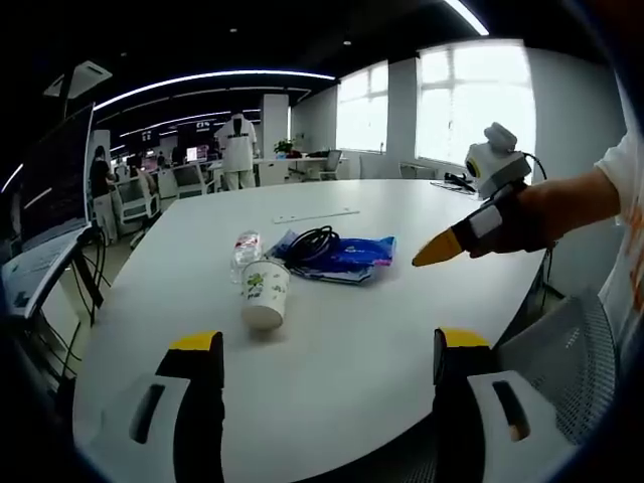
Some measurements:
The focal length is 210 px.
Depth reading at the paper cup at 264,293? (Unit: mm) Leave out the unit.
Answer: 241
Tell me whether pixel 284,68 is closer to the camera than pixel 506,282.
Answer: no
From where the camera stands, is pixel 159,289 or pixel 286,364 closer?
Answer: pixel 286,364
In three-dimensional space, how far apart are the paper cup at 264,293 and pixel 159,289? (Unit: mm) Leave out the unit.
Answer: 246
Check the photo: how much farther is pixel 292,172 than pixel 382,350? (Unit: mm) Leave out the unit.
Answer: 3557
camera to pixel 366,322 distance pls
(Unit: mm) Leave out the unit.
Answer: 271
